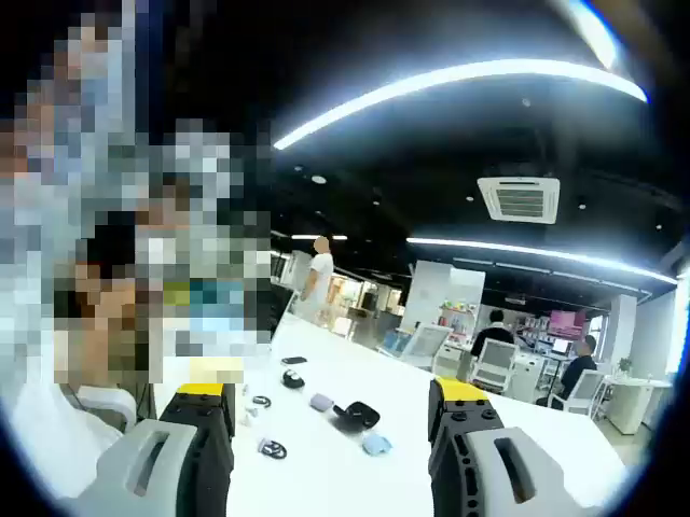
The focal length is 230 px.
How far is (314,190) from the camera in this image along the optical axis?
373.2cm

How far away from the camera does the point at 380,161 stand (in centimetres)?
250.8

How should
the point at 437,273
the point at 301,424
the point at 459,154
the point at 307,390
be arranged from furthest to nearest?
the point at 437,273 → the point at 459,154 → the point at 307,390 → the point at 301,424

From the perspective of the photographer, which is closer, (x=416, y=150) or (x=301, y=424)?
(x=301, y=424)

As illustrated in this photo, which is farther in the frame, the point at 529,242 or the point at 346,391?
the point at 529,242

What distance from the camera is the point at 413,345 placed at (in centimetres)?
163.4

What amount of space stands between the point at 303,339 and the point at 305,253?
466.0 cm

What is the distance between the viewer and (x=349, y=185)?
10.801ft

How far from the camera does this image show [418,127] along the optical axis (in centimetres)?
176.1

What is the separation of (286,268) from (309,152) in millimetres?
3379

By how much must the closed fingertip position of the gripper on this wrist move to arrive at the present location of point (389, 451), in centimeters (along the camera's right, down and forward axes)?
(9.9, 31.1, 22.2)

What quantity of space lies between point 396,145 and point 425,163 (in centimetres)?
39.8

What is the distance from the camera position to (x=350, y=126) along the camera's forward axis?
6.798ft

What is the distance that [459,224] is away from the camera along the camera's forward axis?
322.8cm

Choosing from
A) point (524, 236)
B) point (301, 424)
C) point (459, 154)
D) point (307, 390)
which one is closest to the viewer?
point (301, 424)

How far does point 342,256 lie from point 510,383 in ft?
15.262

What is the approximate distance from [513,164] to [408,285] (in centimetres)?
455.7

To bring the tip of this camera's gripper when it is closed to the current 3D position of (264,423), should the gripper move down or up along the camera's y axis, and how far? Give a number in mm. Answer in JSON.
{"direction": "down", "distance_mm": 241}

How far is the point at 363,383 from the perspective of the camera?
0.738m

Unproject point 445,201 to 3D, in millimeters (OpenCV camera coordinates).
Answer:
(1533, -987, 2811)

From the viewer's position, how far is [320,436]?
0.369 m

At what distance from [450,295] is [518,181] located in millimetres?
2767

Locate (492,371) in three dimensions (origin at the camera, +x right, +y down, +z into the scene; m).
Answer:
(1.804, 1.139, 1.997)

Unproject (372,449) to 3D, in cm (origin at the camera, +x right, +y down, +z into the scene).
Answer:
(7.0, 34.0, 33.6)

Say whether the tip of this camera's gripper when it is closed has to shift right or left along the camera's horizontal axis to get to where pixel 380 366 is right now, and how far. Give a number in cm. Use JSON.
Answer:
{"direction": "right", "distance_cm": 20.0}

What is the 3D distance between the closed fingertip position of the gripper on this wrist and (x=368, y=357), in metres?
1.111

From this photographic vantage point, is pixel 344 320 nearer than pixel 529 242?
No
